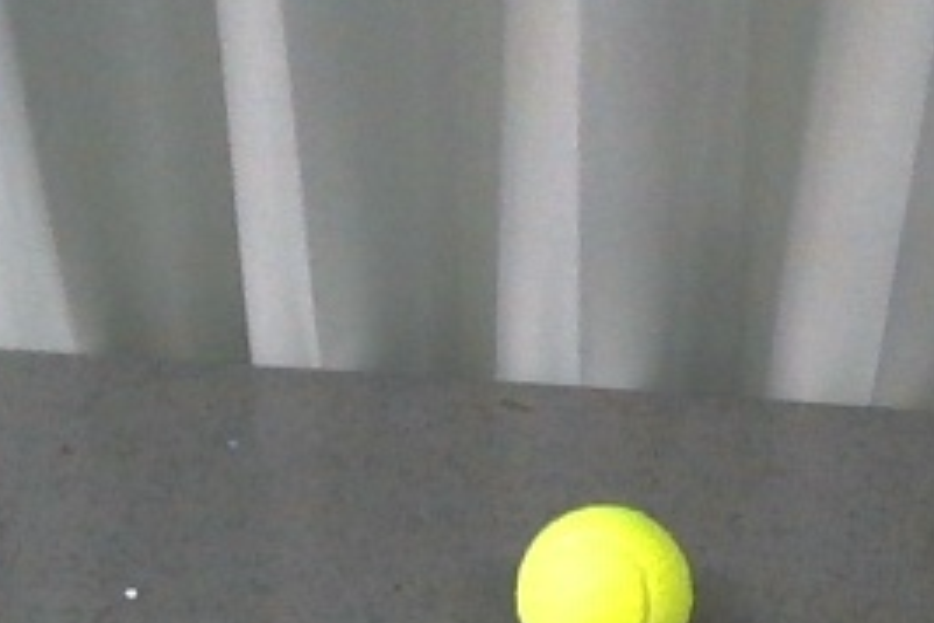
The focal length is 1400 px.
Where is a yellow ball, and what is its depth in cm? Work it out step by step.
Position in the image: (606, 593)
Endpoints: (519, 593), (690, 593)
Size in the image = 690 - 519 = 171 px
True size ≈ 6.5 cm
Depth = focal length × true size / size in the image = 1400 × 6.5 / 171 = 53.2 cm
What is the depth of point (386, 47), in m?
0.678
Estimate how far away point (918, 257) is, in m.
0.705
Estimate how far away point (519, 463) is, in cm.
68.3
